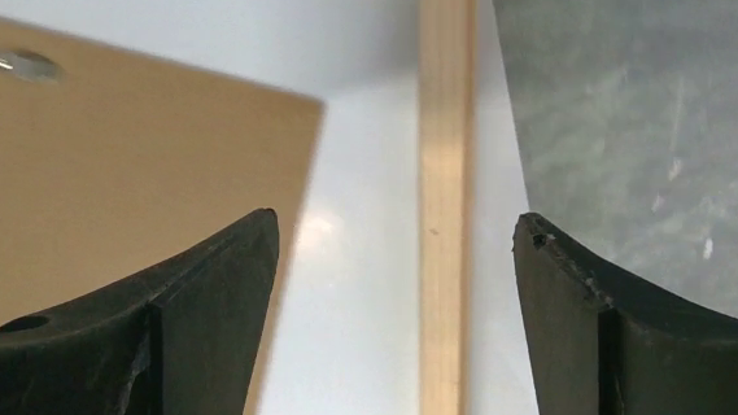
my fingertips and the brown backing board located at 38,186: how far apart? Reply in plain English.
It's 5.8 in.
